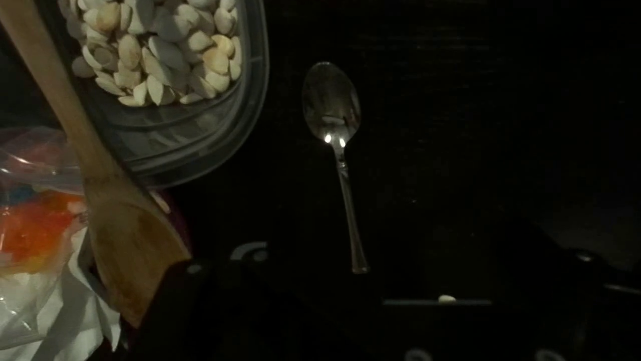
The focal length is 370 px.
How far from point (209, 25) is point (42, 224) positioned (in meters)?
0.173

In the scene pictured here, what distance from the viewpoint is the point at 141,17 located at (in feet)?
0.634

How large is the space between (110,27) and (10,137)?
0.109 meters

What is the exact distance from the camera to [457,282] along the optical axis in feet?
0.935

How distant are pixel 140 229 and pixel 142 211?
1.1 cm

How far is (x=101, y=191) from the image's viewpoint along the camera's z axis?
15.9 cm

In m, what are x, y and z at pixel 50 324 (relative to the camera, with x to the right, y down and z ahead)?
(-0.196, 0.102, 0.265)

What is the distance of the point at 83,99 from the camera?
0.147 metres

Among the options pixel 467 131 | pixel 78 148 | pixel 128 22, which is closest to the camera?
pixel 78 148

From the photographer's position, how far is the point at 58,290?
0.258 m

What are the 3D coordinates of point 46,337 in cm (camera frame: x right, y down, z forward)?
(-19.9, 11.2, 26.5)

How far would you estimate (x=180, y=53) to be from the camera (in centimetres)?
20.3

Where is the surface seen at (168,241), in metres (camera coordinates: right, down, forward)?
(-0.071, 0.028, 0.170)

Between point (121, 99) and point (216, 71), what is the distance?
7.0cm

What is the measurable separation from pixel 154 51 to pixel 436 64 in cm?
16.2

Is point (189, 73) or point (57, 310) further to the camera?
point (57, 310)

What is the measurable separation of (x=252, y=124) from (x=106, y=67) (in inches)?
4.45

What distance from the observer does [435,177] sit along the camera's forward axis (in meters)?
0.252

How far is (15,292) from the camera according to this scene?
25.1cm

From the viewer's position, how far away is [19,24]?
13.1cm

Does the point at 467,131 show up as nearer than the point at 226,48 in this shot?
No

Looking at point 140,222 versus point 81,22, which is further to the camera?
point 81,22

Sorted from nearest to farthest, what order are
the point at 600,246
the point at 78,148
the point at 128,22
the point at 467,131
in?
the point at 78,148, the point at 128,22, the point at 467,131, the point at 600,246
